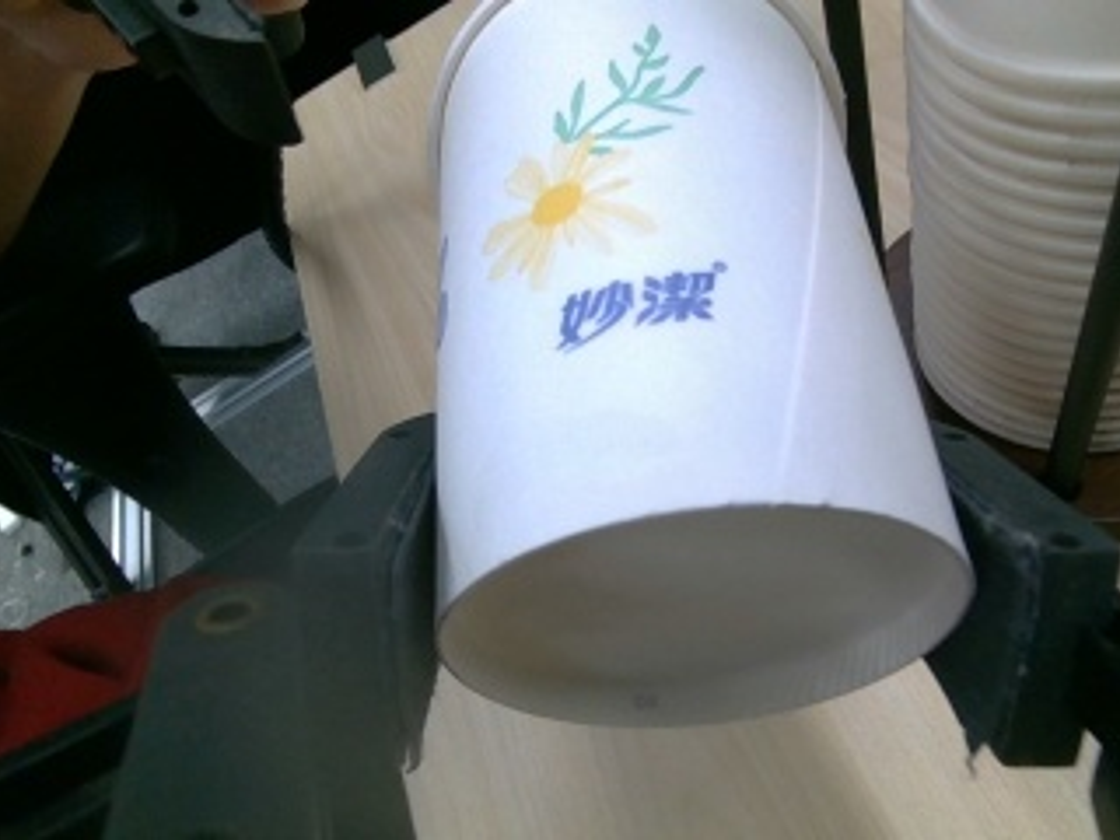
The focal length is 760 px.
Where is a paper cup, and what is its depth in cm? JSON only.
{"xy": [708, 568], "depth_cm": 6.1}
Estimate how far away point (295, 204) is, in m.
0.378
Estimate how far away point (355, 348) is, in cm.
30.4
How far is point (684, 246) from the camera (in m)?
0.063
